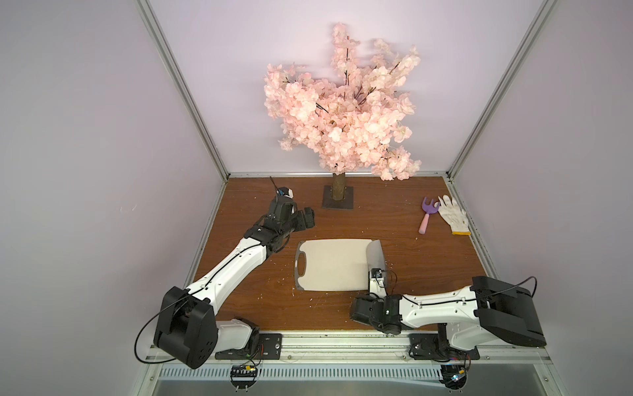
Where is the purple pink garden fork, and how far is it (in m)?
(430, 208), 1.075 m
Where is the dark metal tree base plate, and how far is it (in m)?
(328, 201), 1.125 m
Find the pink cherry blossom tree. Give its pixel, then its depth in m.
(354, 118), 0.659 m
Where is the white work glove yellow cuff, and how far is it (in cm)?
(457, 218), 105.4 cm
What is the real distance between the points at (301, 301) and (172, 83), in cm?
91.4
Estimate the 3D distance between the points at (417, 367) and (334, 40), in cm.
102.1
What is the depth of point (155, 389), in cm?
69.8
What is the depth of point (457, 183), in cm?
124.2
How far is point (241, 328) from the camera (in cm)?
61.4
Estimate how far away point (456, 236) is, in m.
1.004
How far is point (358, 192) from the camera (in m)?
1.155
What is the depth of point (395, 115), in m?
0.575
